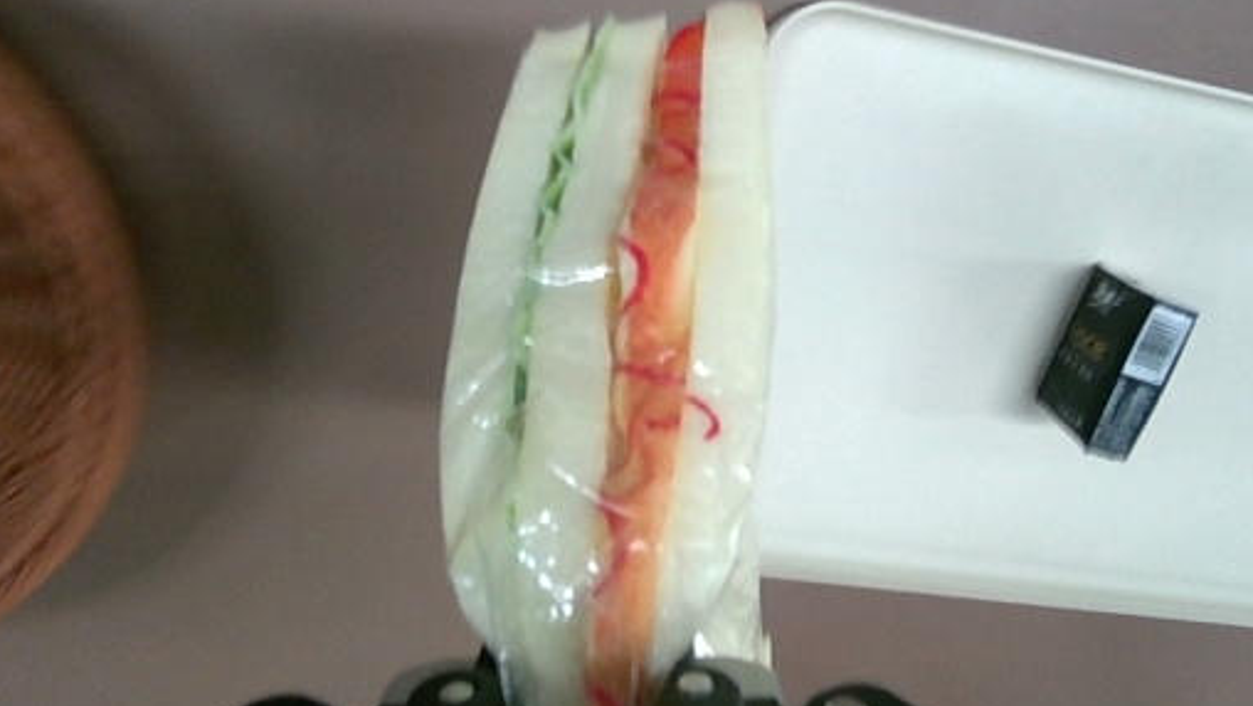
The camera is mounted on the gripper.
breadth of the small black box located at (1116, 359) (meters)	0.05
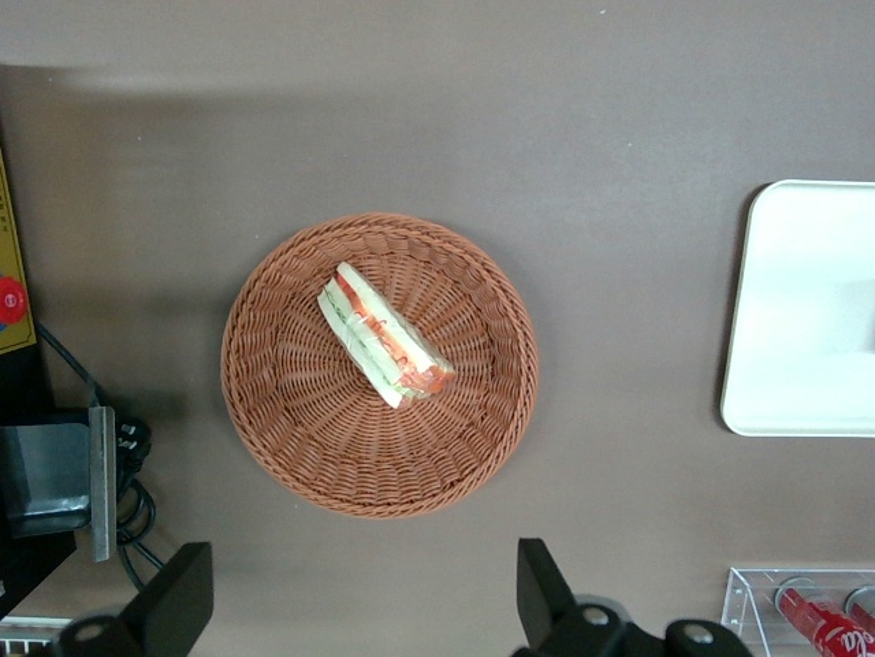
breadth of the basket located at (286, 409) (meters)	0.29
